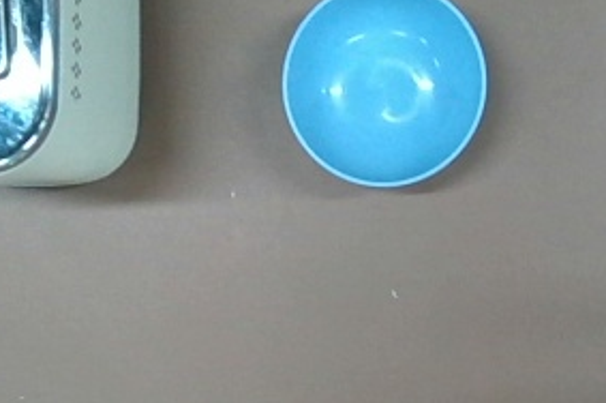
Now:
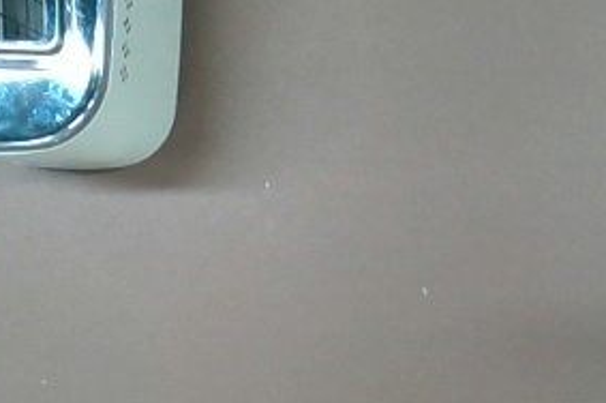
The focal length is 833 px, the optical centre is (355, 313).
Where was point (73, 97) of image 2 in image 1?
[23, 120]
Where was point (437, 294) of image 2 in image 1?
[407, 297]
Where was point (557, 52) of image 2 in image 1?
[517, 51]
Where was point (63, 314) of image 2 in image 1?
[36, 330]
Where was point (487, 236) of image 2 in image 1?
[454, 237]
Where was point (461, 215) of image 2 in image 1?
[427, 217]
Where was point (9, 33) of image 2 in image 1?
out of view
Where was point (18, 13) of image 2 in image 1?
out of view
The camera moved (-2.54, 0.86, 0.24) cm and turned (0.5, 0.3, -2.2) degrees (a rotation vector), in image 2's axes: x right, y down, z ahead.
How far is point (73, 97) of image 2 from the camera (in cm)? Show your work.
Same point in image 1: (23, 120)
Lens distortion: small
With the camera's turn undone = (23, 120) rotated by (-0.5, -0.3, 2.2) degrees = (26, 115)
Parallax in x = 26 - 73 = -47 px
Pixels from centre = 26 - 355 = -329 px
Depth = (focal length × move right - pixels from centre × move ahead) / parallax = (833 × (-2.54) - (-329) × 0.24) / (-47) = (-2115.82 - (-78.96)) / (-47) = -2036.86 / (-47) = 43.3 cm
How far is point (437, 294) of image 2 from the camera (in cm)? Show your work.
Same point in image 1: (407, 297)
Lens distortion: small
With the camera's turn undone = (407, 297) rotated by (-0.5, -0.3, 2.2) degrees = (403, 306)
Parallax in x = 403 - 437 = -34 px
Pixels from centre = 403 - 355 = 48 px
Depth = (focal length × move right - pixels from centre × move ahead) / parallax = (833 × (-2.54) - 48 × 0.24) / (-34) = (-2115.82 - 11.52) / (-34) = -2127.34 / (-34) = 62.6 cm
